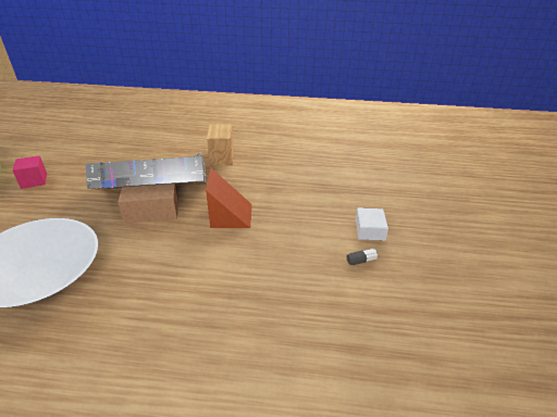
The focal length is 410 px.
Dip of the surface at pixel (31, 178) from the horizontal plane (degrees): 90°
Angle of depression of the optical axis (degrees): 38°
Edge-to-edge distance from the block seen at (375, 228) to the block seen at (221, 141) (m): 0.230 meters
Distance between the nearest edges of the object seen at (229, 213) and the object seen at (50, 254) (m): 0.136 meters
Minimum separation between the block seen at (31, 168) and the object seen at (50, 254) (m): 0.143 meters
